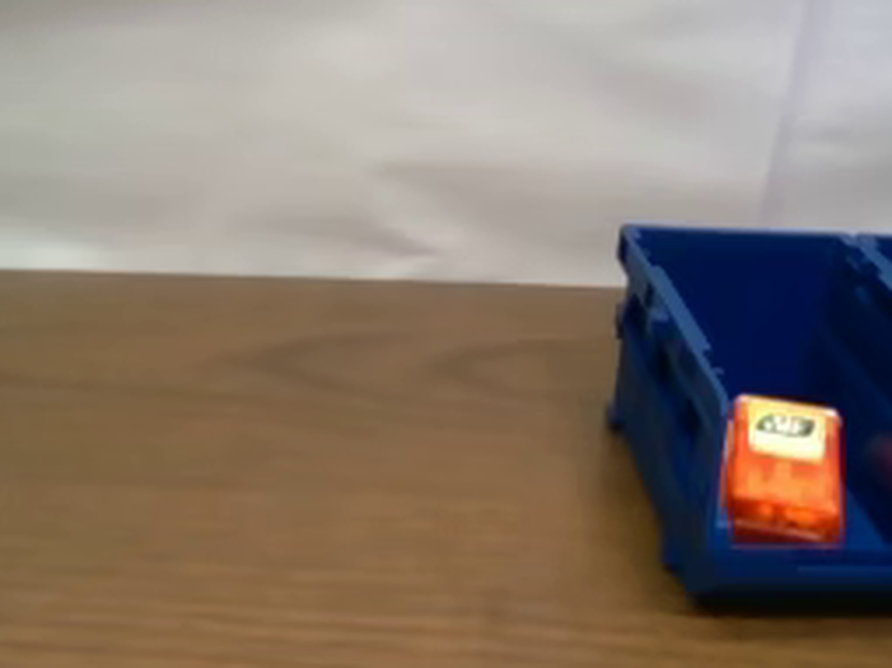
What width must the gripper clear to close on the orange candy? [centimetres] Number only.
3.9
